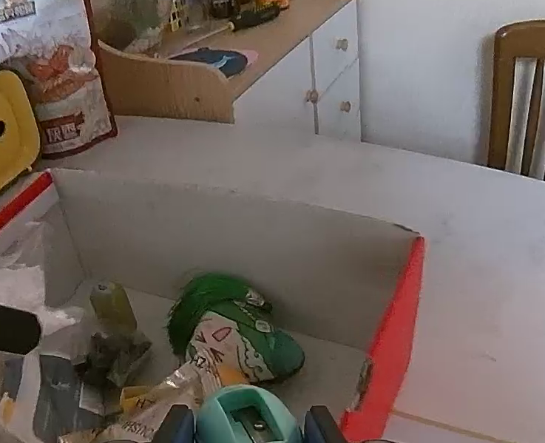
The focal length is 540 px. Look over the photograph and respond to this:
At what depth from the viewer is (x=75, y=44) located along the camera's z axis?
1.843ft

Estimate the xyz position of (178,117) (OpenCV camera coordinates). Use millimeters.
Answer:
(-116, -131, 681)

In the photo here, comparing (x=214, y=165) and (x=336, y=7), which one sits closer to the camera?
(x=214, y=165)

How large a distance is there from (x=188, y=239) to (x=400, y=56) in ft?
2.96

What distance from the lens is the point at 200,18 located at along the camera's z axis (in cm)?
91.1

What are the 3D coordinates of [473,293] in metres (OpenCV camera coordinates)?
(0.150, 0.050, 0.391)

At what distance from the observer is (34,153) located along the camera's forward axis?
1.893ft

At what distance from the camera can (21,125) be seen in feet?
1.82

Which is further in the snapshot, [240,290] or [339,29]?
[339,29]

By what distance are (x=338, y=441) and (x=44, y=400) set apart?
0.25 meters

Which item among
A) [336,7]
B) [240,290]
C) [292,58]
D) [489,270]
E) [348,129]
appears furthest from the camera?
[348,129]

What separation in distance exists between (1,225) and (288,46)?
0.55m

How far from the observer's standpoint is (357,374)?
339mm

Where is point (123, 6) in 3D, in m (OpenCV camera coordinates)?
(-0.222, -0.334, 0.783)

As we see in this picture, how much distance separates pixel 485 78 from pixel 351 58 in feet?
0.92

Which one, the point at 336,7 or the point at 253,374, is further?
the point at 336,7

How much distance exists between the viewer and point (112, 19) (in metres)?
0.77

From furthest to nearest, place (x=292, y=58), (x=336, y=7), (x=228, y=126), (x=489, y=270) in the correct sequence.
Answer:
(x=336, y=7)
(x=292, y=58)
(x=228, y=126)
(x=489, y=270)

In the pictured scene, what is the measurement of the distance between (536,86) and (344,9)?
15.10 inches

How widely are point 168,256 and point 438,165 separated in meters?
0.29

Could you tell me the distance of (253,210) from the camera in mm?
332

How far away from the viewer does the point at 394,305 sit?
246mm

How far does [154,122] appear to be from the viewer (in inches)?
26.20
